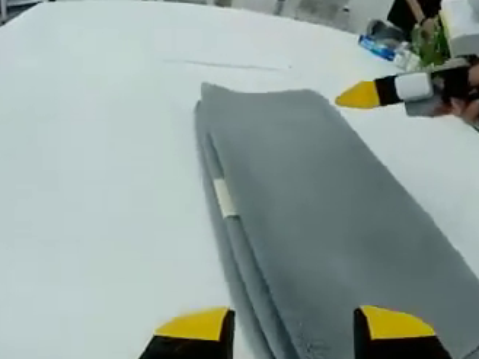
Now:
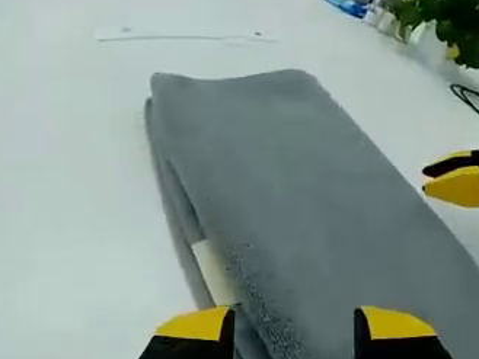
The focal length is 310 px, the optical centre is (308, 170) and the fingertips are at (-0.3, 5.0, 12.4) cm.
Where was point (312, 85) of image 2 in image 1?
[324, 102]
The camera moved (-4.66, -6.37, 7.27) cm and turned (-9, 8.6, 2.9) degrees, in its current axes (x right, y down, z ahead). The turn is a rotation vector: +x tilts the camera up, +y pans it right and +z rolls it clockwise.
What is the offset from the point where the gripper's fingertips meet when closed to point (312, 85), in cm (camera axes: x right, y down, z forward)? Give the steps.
In image 1: (324, 102)
Lens distortion: small
Without the rotation = (324, 102) rotated by (9, -8.6, -2.9) degrees = (272, 49)
Shift in x = 272 - 312 = -40 px
Pixels from centre = 272 - 308 = -36 px
Depth = (focal length × move right - pixels from centre × move ahead) / shift = (310 × (-4.66) - (-36) × 7.27) / (-40) = (-1444.6 - (-261.72)) / (-40) = -1182.88 / (-40) = 29.6 cm
Right of the camera ≈ 0.3 cm
Down from the camera ≈ -8.4 cm
From the fingertips = (right, down, depth) - fingertips = (0.3, -8.4, 29.6) - (-0.3, 5.0, 12.4) = (0.6, -13.4, 17.2) cm
Between the fingers? no
